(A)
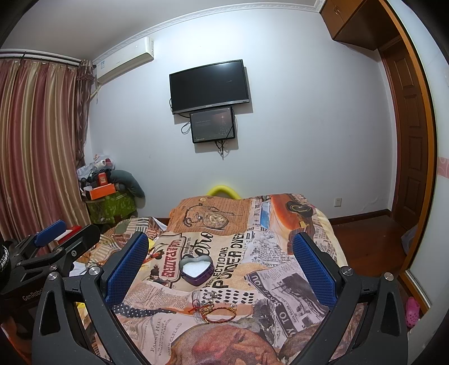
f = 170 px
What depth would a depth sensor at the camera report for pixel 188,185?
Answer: 1.75 m
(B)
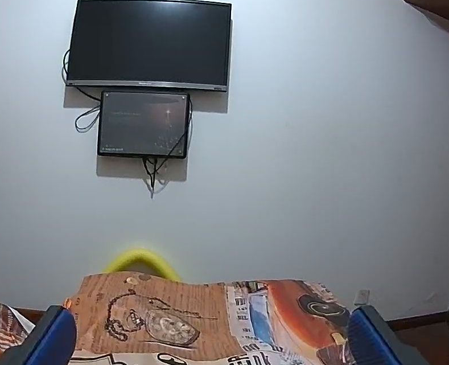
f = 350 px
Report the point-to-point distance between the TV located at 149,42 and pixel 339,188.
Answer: 1.17 m
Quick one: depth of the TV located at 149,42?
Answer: 1.46 m
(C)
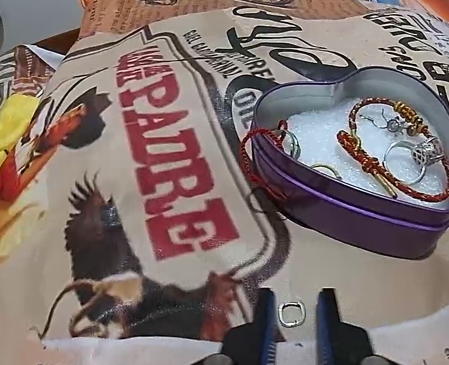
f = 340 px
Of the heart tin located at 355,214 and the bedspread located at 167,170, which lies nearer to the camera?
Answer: The heart tin
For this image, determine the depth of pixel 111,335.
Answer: 0.11 m
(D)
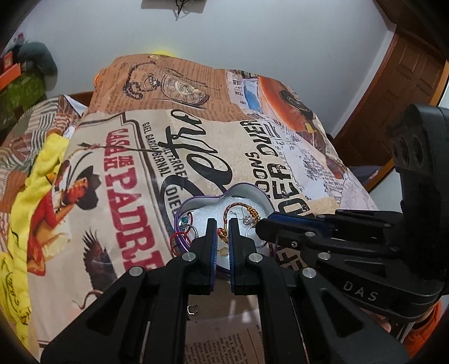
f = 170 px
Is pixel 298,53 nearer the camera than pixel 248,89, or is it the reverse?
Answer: Pixel 248,89
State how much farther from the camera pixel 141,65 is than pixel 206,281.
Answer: 0.27 m
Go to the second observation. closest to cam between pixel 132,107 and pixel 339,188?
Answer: Pixel 132,107
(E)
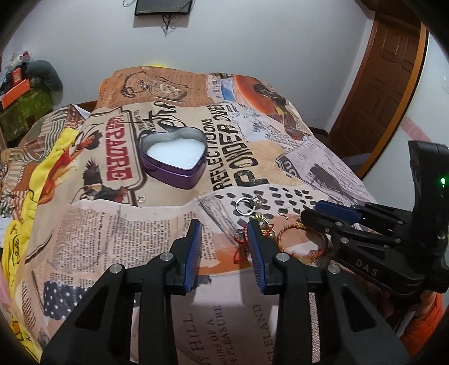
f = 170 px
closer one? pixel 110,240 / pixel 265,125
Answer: Pixel 110,240
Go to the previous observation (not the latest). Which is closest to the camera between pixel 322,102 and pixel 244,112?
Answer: Pixel 244,112
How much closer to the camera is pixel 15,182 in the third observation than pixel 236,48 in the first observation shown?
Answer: 1.12 m
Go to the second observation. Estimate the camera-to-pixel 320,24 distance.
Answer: 1.67 m
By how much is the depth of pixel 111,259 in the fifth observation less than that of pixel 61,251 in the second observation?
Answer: 1.40 m
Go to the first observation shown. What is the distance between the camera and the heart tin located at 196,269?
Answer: 0.45 m
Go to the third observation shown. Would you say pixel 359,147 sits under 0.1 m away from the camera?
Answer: No
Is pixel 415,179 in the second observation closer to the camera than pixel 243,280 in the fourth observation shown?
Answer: No
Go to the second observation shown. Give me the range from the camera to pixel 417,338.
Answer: 1.78 m
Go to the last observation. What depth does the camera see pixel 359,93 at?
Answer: 1.34 m
